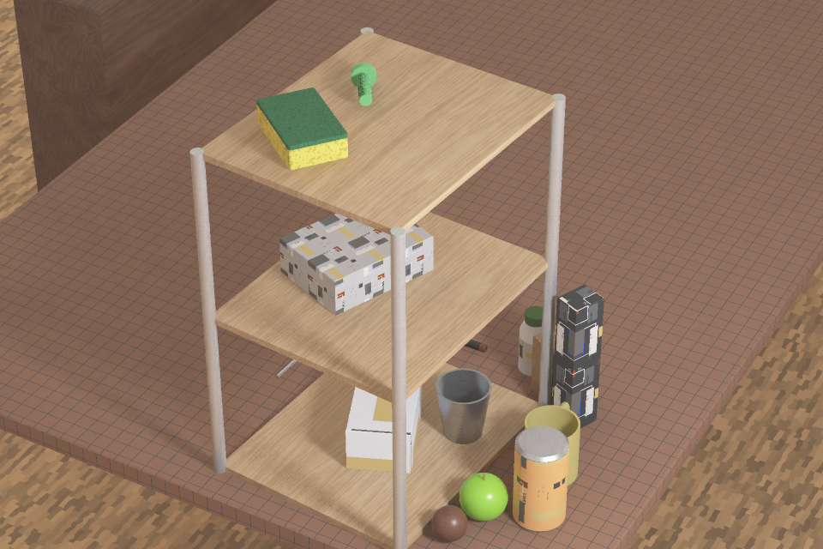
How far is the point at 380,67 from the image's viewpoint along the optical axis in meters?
2.570

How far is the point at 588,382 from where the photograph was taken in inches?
107.44

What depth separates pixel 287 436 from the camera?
2.745 meters

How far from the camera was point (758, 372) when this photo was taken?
4084mm

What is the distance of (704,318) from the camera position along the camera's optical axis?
9.707 ft

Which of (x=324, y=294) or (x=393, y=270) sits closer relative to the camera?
(x=393, y=270)

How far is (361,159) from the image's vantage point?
240.6 cm

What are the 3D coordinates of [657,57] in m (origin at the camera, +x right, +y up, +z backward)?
(0.410, 0.363, -3.535)

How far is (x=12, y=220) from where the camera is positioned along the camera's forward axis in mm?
3156

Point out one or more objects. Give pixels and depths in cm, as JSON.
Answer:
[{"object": "bolt", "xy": [363, 81], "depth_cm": 249.9}, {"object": "ball", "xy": [449, 523], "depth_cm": 257.0}]

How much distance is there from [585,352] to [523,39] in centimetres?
101.8

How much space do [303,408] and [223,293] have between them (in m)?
0.293

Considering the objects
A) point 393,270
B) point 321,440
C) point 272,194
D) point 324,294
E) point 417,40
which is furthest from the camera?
point 417,40

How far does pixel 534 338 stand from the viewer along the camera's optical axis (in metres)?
2.780

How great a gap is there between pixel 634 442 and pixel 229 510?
0.532 metres

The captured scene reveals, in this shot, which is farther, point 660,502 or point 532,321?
point 660,502

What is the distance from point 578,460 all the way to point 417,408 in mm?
216

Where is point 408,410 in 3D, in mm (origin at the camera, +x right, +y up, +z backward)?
(-4, -172, -2686)
